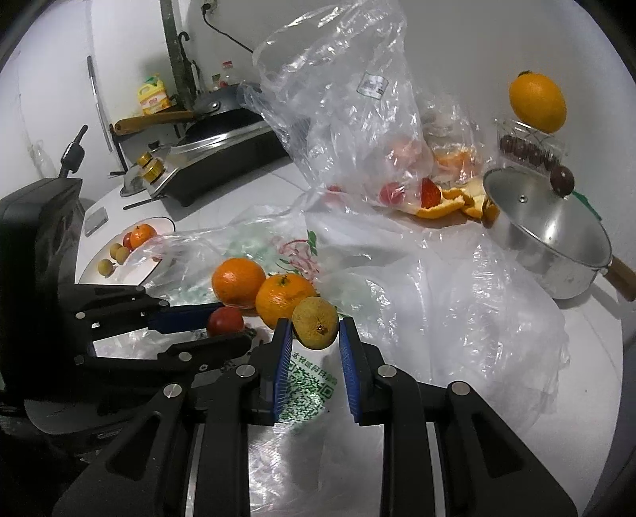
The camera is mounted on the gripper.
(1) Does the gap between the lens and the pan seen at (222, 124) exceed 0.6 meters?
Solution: no
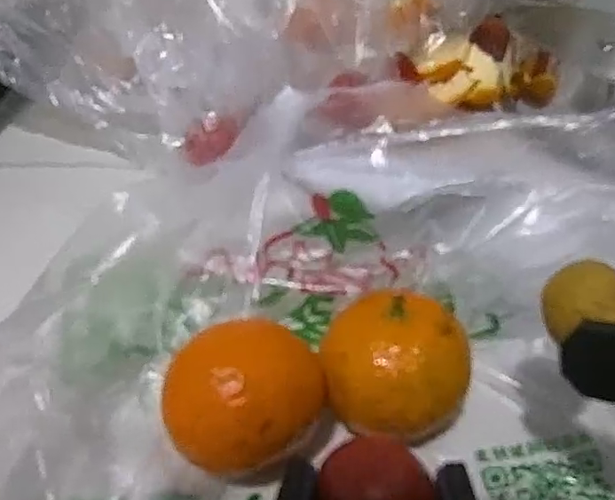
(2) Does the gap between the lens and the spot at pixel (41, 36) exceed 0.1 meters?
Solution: yes
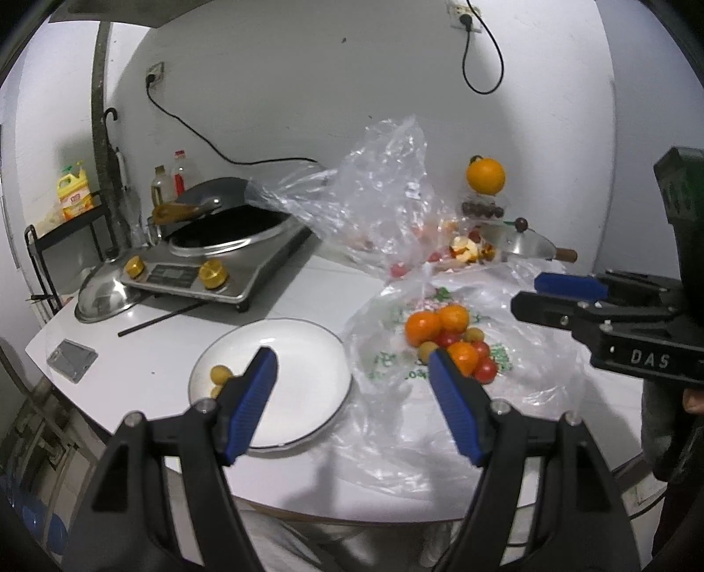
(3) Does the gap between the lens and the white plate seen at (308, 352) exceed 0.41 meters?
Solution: no
